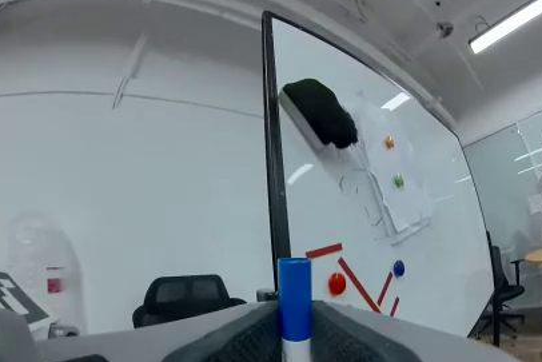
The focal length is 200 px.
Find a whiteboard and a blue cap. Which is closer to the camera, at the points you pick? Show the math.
Whiteboard: pixel (337, 191), depth ≈ 31.3 cm
Blue cap: pixel (295, 271), depth ≈ 10.1 cm
Depths: 10.1 < 31.3
Closer to the camera: blue cap
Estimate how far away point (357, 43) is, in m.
1.480
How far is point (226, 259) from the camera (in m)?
1.007
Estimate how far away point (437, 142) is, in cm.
70.1
